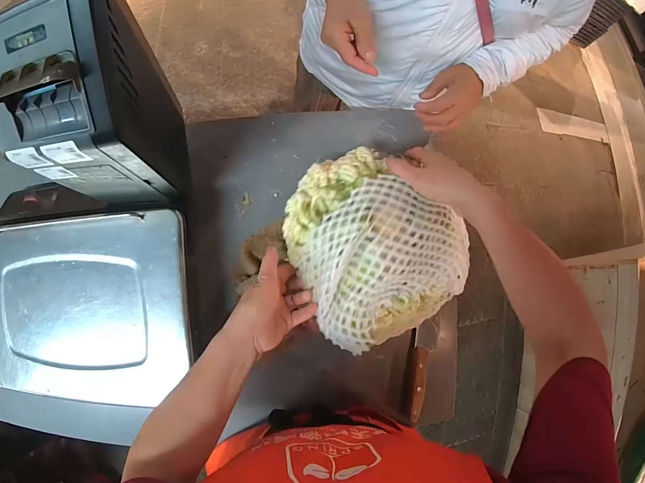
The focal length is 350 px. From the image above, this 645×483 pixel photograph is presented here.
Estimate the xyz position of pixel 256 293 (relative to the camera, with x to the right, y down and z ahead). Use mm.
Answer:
(-70, 56, 367)

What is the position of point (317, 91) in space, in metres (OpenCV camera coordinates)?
(-0.005, -0.350, 0.758)

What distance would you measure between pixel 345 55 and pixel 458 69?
8.11 inches

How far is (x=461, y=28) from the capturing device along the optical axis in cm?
39.7

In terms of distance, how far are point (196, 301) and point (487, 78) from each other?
55.6cm

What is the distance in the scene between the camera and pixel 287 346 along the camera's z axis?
0.507 meters

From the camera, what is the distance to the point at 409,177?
15.26 inches

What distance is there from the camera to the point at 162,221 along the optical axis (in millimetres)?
388

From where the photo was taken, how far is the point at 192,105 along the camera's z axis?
1.217 m

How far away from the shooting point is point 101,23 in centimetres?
15.3

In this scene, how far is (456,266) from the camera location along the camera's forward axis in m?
0.473

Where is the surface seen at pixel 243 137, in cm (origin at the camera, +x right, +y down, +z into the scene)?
(-12.2, -16.5, 52.3)

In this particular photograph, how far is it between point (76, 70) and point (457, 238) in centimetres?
48.8

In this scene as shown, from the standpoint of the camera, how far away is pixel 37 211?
39.6 centimetres

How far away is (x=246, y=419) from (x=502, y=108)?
1.706 m

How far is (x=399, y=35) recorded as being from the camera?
17.19 inches
